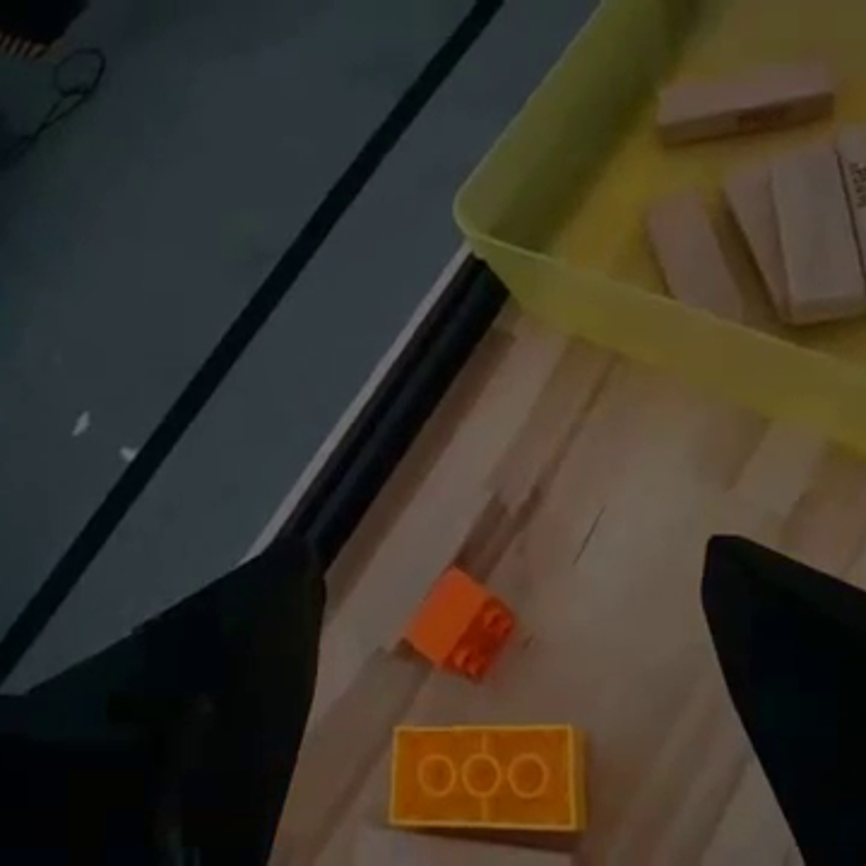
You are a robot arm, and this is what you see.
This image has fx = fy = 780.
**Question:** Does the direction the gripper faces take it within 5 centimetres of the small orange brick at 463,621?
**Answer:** No.

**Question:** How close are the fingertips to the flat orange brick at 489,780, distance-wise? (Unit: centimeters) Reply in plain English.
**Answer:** Measured at the fingertips, my distance to the flat orange brick at 489,780 is 17.7 centimetres.

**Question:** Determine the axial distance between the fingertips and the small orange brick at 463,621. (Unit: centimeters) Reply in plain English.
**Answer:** Counting only the direction the gripper points, the small orange brick at 463,621 is ahead of the jaw tips by 14.1 centimetres.

